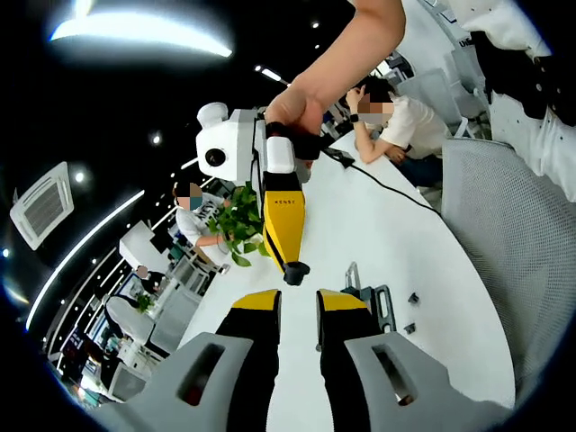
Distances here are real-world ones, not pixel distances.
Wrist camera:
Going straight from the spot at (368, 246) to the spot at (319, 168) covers 97.2 centimetres.
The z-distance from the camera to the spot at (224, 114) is 18.6 centimetres.
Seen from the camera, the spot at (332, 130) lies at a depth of 497.2 centimetres.
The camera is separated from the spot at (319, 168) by 132.6 centimetres.
